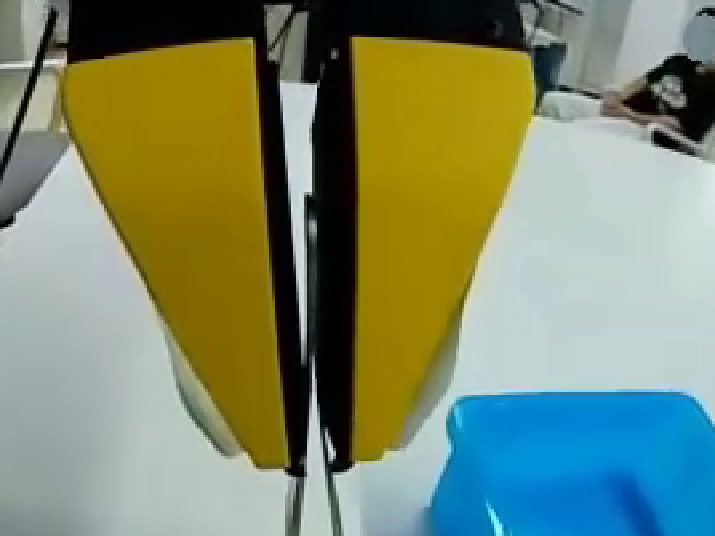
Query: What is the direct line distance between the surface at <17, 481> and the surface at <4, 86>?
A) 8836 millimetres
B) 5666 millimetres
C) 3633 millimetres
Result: C
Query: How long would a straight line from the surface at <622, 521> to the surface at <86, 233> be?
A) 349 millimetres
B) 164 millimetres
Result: A
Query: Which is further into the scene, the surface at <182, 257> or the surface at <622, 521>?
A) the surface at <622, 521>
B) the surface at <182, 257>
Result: A
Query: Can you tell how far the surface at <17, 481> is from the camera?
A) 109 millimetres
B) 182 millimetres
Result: B
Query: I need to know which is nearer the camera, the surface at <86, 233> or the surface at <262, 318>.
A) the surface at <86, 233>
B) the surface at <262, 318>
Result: B
